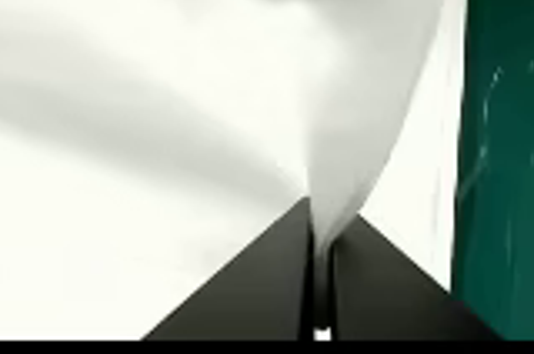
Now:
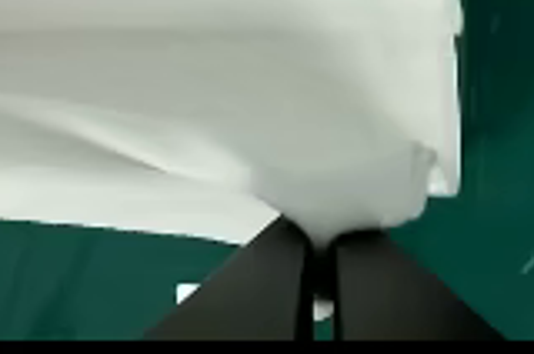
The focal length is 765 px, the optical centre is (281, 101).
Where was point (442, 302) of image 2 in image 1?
on the gripper
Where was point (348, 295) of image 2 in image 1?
on the gripper
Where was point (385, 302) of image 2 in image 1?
on the gripper
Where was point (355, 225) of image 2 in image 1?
on the gripper
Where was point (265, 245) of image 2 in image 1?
on the gripper
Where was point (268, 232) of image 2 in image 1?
on the gripper
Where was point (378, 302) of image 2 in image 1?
on the gripper
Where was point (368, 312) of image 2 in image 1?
on the gripper
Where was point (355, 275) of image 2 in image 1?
on the gripper
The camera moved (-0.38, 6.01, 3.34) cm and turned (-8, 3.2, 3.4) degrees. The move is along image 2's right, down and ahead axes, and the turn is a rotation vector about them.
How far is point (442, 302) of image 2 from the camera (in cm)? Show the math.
In image 1: it moves with the camera, so can't triangulate
Depth by eye ≈ 11.5 cm
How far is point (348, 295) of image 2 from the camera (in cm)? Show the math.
In image 1: it moves with the camera, so can't triangulate
Depth by eye ≈ 12.2 cm
